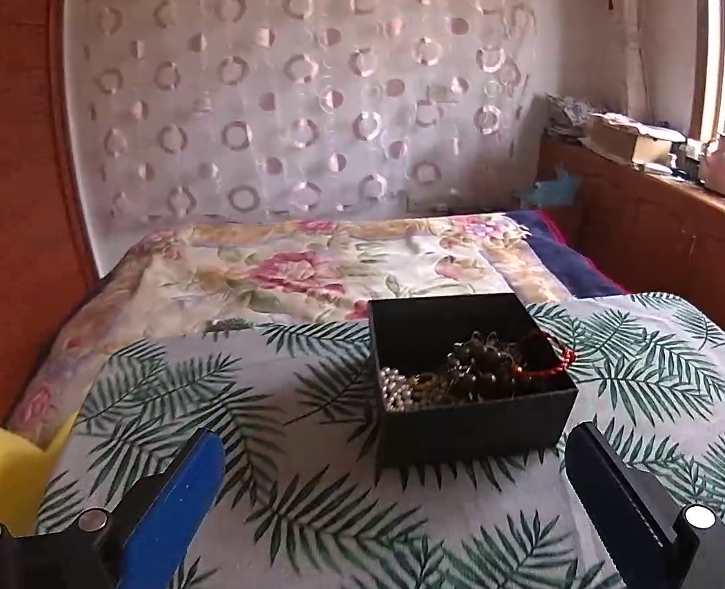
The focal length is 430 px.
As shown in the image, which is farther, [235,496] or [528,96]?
[528,96]

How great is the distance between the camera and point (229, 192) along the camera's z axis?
79.45 inches

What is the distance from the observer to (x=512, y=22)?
1.754m

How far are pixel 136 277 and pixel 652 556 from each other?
48.53 inches

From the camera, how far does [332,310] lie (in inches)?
38.56

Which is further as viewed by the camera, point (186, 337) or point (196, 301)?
point (196, 301)

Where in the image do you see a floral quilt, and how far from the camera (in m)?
(328, 269), 1.185 m

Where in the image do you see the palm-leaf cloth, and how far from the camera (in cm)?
[396,564], 20.4 cm

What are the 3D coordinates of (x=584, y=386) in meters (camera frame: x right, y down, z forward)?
(0.189, 0.078, 0.321)

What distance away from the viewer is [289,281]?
3.647 feet

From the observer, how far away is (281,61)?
69.15 inches

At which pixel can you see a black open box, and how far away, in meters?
[477, 427], 0.248 meters

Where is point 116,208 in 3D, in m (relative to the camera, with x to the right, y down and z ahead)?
(-1.297, -0.457, 1.934)

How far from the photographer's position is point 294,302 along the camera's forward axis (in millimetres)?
1010

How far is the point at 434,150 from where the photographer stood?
6.757 feet

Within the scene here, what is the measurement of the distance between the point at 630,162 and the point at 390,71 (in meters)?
1.180

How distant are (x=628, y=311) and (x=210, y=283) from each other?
0.998m

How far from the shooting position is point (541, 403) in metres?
0.242

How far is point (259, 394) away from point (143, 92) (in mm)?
1996

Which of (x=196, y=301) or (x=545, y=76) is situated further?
(x=545, y=76)
